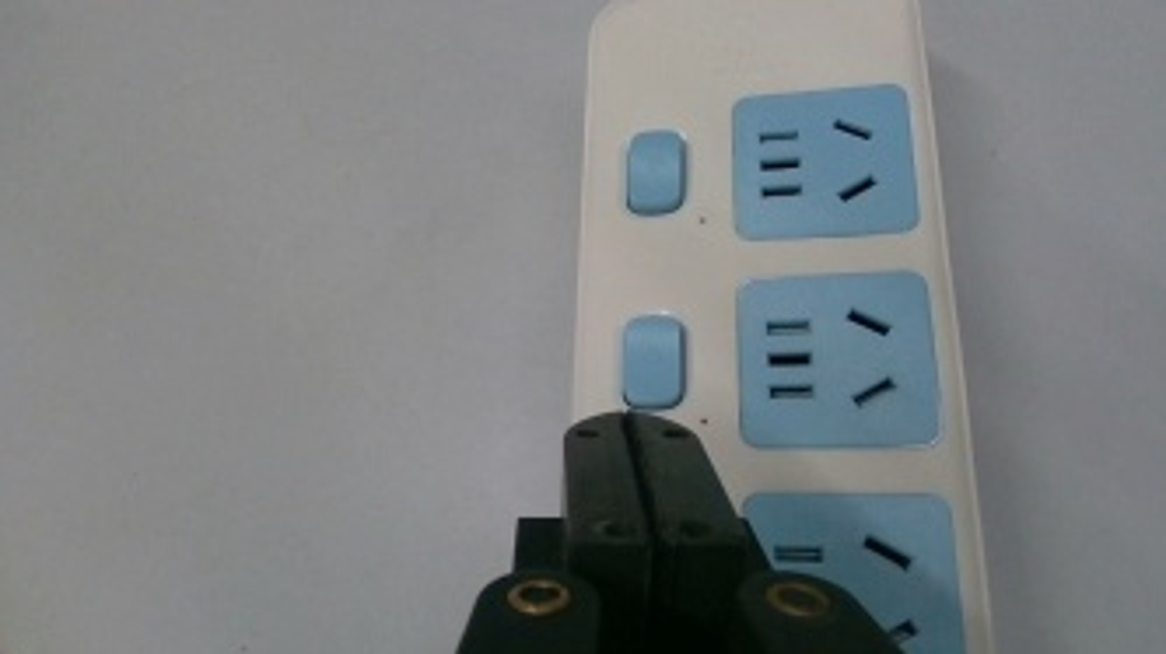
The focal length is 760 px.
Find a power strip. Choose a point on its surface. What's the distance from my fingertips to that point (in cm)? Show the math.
Where the fingertips would meet: at (605, 460), depth ~ 11.2 cm
Power strip: at (835, 347), depth ~ 13.8 cm
Ahead = object depth - fingertip depth = 13.8 - 11.2 = 2.6 cm
Right of the fingertips ~ 4.4 cm
Down from the fingertips ~ -1.9 cm
Total distance = sqrt(ahead**2 + right**2 + down**2) = sqrt(2.6**2 + 4.4**2 + (-1.9)**2) = 5.5 cm
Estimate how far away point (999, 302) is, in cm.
16.5
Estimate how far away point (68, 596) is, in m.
0.192
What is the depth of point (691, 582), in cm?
7.6
